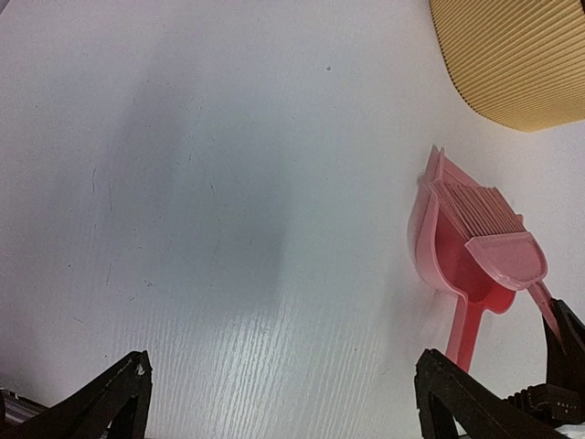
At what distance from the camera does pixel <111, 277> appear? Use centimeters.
19.2 cm
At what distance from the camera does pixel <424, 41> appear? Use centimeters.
28.4 cm
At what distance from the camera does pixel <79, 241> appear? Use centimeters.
18.8 cm
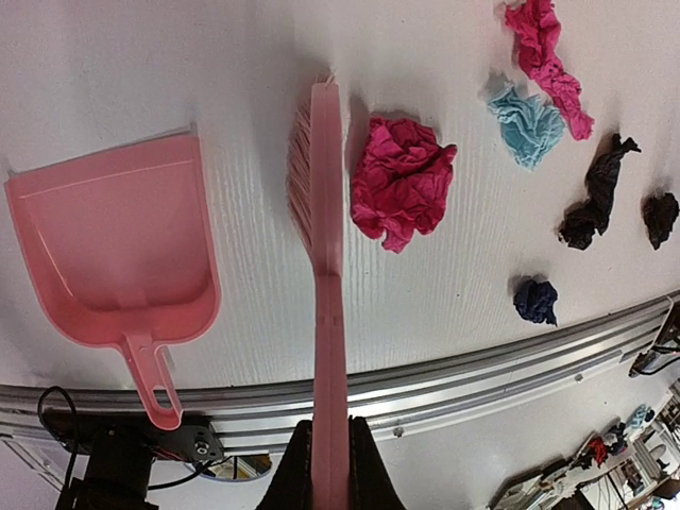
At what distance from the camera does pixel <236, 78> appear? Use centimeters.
17.7 cm
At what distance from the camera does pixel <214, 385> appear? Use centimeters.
28.8 cm
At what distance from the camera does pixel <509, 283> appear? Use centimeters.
27.6 cm
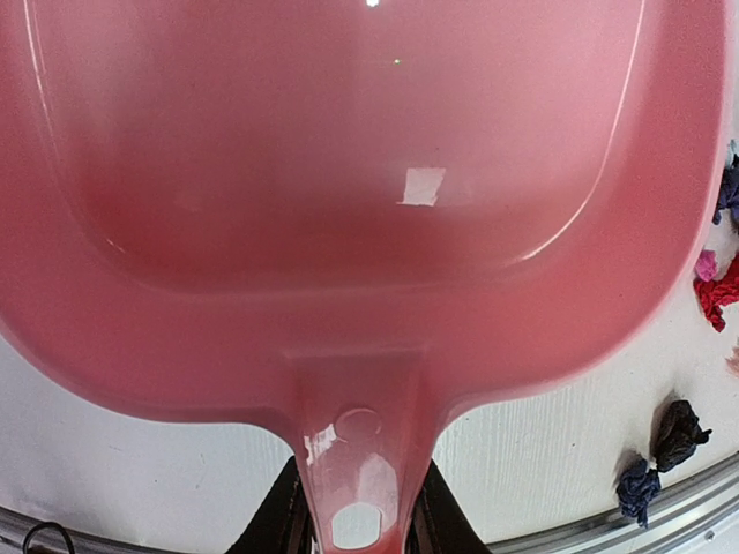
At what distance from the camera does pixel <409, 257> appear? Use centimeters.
8.4 cm
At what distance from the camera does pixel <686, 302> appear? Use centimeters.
20.5 cm
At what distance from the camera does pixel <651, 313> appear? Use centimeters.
6.2 cm
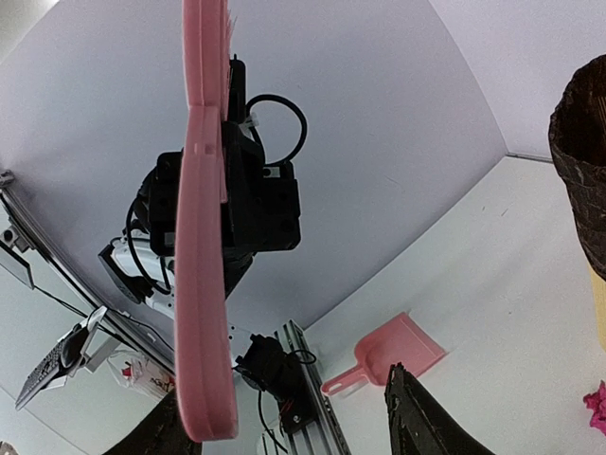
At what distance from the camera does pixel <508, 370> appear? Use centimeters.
35.8 cm
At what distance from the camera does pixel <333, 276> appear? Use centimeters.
75.2 cm
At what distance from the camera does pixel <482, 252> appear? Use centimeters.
56.8 cm
